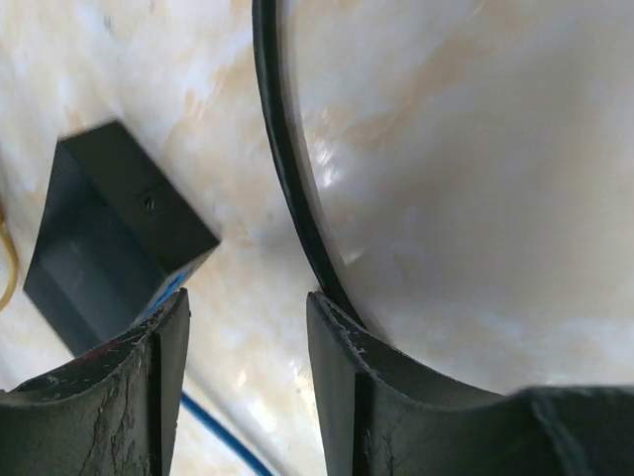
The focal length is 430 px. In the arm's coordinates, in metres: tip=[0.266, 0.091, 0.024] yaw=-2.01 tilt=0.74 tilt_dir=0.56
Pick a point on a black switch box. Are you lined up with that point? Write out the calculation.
Black switch box: pixel (127, 240)
Where the gripper would land if lowered vertically: (273, 281)
Error right in the image ≈ -0.045 m
Error up in the image ≈ 0.014 m
Image right, in the arm's axes = (cos(yaw), sin(yaw)) = (cos(-2.01), sin(-2.01)) = (-0.425, -0.905)
Image up, in the arm's axes = (-sin(yaw), cos(yaw)) = (0.905, -0.425)
Move = error right · image right + error up · image up = -0.045 · (-0.425, -0.905) + 0.014 · (0.905, -0.425) = (0.032, 0.035) m
New position = tip + move = (0.266, 0.091) + (0.032, 0.035) = (0.298, 0.126) m
Length of the move = √(0.032² + 0.035²) = 0.047 m
Lined up (within 0.02 m)? 0.047 ≥ 0.02, so no
